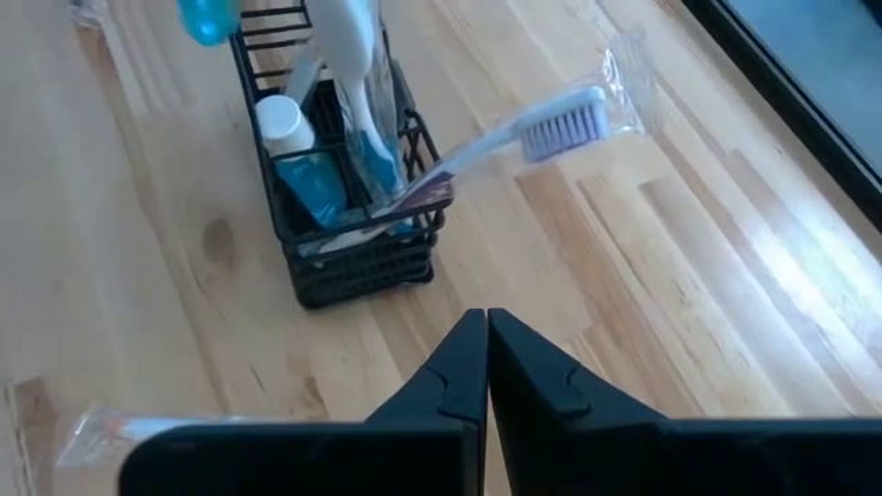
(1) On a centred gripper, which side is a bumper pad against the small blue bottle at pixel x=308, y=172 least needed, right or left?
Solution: right
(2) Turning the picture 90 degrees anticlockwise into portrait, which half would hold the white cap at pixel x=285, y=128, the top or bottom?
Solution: bottom
